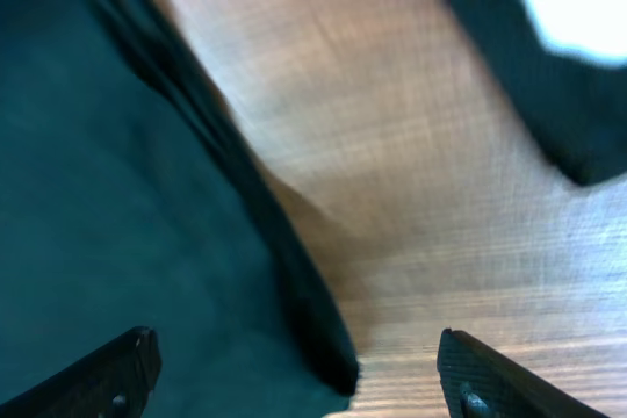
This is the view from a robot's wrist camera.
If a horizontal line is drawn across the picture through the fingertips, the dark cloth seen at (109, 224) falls above it.
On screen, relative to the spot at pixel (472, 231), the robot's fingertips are lower.
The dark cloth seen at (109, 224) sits 11.4 cm from the gripper's fingertips.
